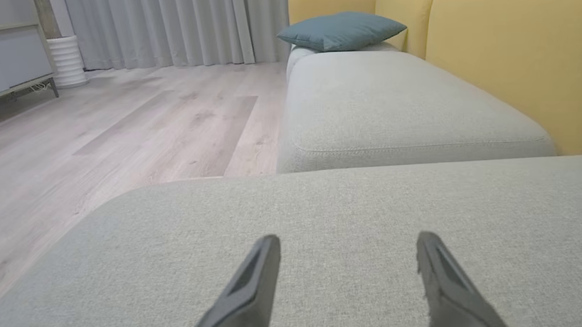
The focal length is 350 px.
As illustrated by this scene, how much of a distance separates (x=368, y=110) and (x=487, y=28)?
0.574m

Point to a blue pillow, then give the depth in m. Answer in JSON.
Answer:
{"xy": [340, 30], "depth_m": 1.681}

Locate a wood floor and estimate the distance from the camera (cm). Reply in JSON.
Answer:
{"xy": [70, 150], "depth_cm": 176.7}

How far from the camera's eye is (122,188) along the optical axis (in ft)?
4.403

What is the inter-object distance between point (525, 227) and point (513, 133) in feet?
1.388

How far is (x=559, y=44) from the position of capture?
684mm

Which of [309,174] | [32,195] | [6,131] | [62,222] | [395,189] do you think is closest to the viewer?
[395,189]

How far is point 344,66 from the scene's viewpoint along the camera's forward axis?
3.975 feet

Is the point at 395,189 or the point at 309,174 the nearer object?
the point at 395,189

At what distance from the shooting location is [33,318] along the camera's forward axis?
28.9cm

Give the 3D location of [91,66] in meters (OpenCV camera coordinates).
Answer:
(-1.950, -0.941, 3.898)

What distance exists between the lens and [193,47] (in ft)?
12.420

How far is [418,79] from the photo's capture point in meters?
0.974

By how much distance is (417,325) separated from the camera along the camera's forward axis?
21.7cm

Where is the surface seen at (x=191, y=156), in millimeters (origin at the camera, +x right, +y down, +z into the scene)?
(-413, -22, 1575)

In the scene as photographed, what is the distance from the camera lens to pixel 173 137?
182.0 cm

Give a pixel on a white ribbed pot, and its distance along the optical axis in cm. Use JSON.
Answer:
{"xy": [65, 61], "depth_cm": 306.8}

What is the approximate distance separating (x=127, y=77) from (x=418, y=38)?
8.806 feet

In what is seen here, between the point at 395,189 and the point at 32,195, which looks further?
the point at 32,195

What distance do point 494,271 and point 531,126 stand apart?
0.551 metres
